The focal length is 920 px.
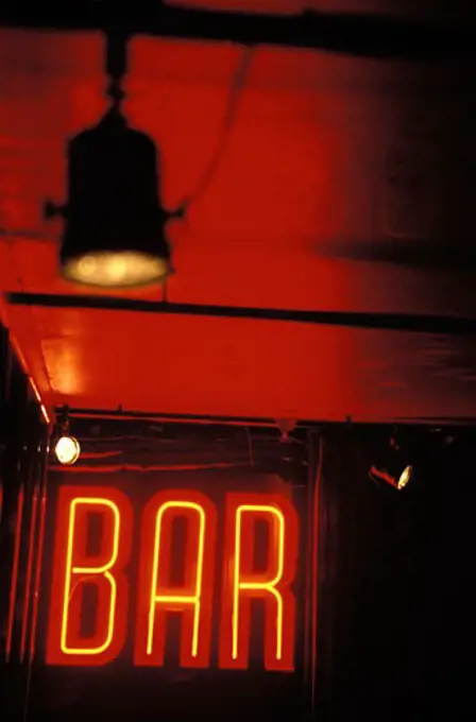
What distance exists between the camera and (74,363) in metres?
5.11

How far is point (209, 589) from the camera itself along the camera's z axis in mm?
6547

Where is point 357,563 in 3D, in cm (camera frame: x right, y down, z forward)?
(87, 147, 668)

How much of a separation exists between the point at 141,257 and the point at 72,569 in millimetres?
4816

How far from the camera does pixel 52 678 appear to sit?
20.9 feet

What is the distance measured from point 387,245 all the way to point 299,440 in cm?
380

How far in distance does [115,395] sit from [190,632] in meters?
1.82

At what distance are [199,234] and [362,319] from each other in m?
1.17

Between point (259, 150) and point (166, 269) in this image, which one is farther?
point (259, 150)

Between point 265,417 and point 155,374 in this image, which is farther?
point 265,417

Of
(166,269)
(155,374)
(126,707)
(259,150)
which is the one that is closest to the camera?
(166,269)

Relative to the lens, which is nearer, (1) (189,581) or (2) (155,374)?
(2) (155,374)

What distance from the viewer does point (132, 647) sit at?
6.47 m

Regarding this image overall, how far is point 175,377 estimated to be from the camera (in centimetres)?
536

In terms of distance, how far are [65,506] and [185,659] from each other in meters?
1.37

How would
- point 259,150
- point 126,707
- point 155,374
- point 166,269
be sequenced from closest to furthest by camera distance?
point 166,269
point 259,150
point 155,374
point 126,707

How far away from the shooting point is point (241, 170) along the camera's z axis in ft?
9.09

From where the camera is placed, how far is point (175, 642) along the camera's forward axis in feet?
21.4

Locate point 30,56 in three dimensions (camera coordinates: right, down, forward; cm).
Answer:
(-50, -73, 220)

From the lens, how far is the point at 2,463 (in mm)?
4449

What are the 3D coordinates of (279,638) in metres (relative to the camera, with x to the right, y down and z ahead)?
(0.30, 1.98, 6.53)

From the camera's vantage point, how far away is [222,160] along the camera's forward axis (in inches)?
106

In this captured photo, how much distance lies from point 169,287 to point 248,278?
341mm
